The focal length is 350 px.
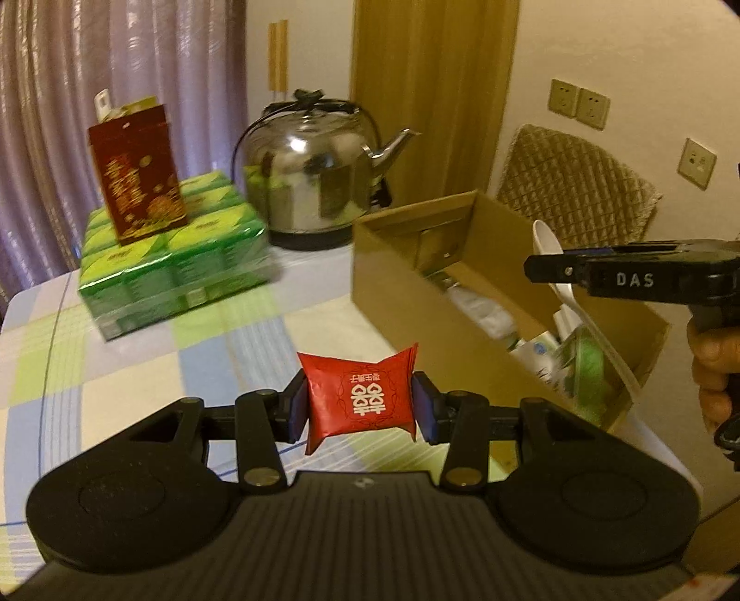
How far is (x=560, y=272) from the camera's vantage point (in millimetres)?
193

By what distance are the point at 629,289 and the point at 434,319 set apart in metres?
0.194

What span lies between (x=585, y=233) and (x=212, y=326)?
80.2 centimetres

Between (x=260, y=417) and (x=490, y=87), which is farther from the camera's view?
(x=490, y=87)

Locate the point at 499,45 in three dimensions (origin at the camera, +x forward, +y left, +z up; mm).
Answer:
(677, -349, 665)

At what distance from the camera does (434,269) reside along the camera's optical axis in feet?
1.716

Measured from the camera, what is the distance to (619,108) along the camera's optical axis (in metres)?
0.553

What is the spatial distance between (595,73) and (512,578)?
3.113 feet

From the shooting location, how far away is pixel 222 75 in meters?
1.038

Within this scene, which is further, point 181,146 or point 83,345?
point 181,146

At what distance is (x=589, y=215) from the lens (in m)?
0.678

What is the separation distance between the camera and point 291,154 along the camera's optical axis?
0.478 m

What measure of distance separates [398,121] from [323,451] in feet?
2.167

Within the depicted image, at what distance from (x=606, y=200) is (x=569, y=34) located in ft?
1.457

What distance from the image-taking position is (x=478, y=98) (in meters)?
0.758

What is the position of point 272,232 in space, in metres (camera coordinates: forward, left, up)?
(0.532, 0.149, 0.105)

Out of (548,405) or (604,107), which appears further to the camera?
(604,107)

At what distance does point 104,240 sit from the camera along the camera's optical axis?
1.262 ft

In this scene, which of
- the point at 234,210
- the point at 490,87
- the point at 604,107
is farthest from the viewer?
the point at 490,87

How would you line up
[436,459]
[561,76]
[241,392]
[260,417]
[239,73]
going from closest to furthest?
[260,417], [436,459], [241,392], [561,76], [239,73]

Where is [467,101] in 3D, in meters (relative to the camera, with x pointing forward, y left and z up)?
(0.744, -0.255, 0.499)

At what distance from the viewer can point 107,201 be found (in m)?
0.329

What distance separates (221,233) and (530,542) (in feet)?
1.451
